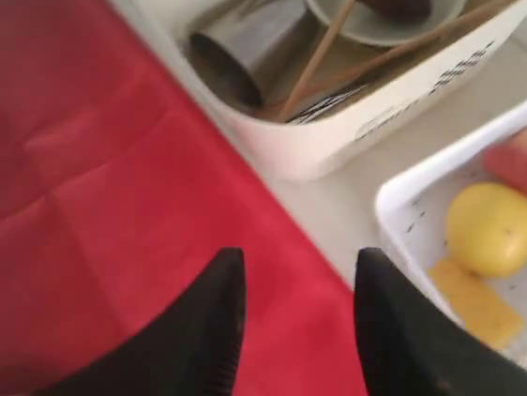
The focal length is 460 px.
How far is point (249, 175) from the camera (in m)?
0.363
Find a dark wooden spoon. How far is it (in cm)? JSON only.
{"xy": [399, 1], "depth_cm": 38.2}
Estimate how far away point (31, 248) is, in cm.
35.4
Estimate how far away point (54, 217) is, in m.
0.361
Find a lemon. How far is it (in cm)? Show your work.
Location: (492, 222)
Edge pixels: (474, 272), (508, 188)
Size in the image = √((508 − 474)² + (272 − 188)²) = 91 px
Real size ≈ 5.9 cm
Distance = focal length × real size ÷ size in the image = 460 × 5.9 ÷ 91 = 29.8 cm
